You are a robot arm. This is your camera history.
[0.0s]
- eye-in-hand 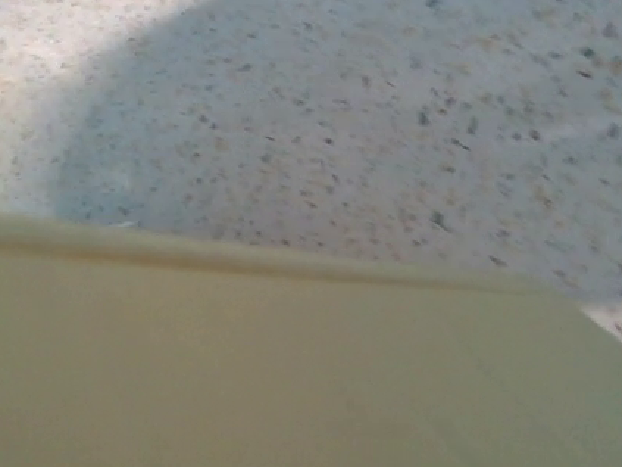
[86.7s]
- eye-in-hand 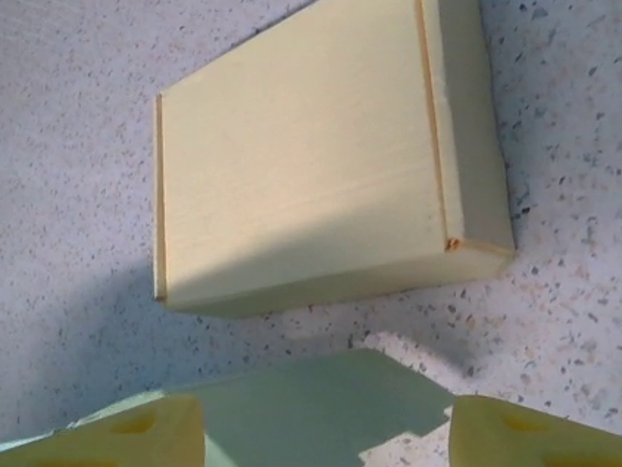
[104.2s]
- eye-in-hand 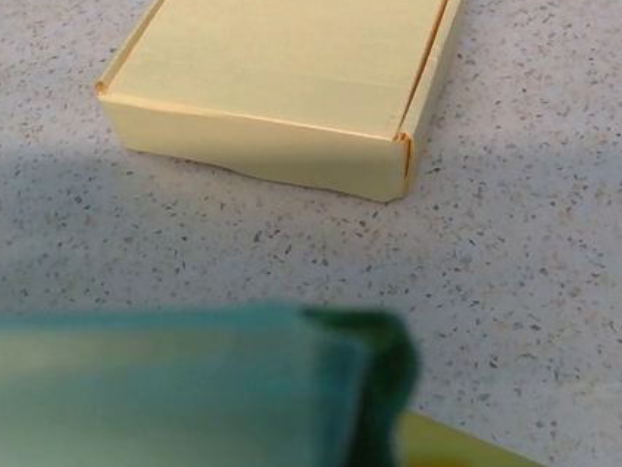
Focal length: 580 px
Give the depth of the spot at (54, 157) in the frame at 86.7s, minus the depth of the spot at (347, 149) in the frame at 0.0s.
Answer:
25.0 centimeters
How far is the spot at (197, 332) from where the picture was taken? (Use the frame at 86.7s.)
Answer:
30.1 centimeters
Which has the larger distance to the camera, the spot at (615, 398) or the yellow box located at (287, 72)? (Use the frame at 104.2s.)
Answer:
the yellow box located at (287, 72)
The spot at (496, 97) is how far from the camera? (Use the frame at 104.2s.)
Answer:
27.9 centimeters
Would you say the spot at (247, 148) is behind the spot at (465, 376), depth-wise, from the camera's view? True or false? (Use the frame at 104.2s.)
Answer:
true
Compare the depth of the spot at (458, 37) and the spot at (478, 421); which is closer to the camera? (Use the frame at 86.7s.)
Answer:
the spot at (478, 421)
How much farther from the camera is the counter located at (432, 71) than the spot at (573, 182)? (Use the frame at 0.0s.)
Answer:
2.7 centimeters
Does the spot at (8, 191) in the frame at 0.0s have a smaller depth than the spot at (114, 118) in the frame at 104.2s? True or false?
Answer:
false
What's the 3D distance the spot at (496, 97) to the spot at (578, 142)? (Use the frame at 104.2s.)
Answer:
4.4 centimeters
